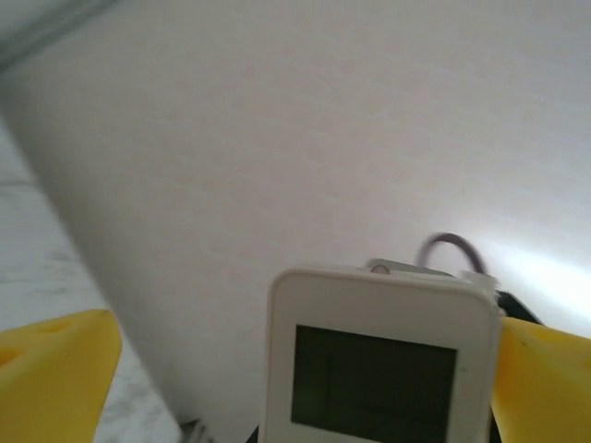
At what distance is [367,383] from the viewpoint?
9.0cm

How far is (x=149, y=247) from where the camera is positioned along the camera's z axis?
24.96 inches

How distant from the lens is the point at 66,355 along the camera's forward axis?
0.07m

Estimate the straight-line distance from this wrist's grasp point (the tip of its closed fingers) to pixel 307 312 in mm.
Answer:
8

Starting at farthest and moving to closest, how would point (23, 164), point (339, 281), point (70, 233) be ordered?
point (70, 233)
point (23, 164)
point (339, 281)

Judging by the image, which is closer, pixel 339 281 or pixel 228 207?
pixel 339 281

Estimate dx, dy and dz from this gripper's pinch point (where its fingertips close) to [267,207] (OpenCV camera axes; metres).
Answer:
(-0.047, -0.051, 0.522)

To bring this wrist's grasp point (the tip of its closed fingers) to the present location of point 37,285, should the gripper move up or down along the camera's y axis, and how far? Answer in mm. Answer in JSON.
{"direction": "down", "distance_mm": 58}

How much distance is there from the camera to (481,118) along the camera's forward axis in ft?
1.93

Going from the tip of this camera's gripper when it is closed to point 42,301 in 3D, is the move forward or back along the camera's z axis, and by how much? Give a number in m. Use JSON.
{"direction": "forward", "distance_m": 0.380}

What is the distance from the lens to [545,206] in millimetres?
605

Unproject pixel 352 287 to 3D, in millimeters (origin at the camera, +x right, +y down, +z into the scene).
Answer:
(14, 16, 88)

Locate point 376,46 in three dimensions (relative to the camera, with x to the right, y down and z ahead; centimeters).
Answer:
(13.2, -27.9, 57.8)

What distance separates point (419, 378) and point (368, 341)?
0.047 feet

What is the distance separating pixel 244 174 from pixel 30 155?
1.180ft

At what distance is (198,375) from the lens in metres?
0.66

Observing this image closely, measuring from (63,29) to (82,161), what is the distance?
0.703ft

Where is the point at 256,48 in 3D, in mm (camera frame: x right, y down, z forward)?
(-62, -279, 586)

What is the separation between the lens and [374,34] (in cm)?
57.5

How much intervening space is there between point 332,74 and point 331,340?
56.4 centimetres

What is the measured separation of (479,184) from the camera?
602 mm

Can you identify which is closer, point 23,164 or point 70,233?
point 23,164

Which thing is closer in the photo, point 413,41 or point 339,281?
point 339,281

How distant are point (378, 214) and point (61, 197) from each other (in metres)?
0.55

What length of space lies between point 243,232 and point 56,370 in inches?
21.77

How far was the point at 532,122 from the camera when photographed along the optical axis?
1.922ft

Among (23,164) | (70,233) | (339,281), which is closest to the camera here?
(339,281)
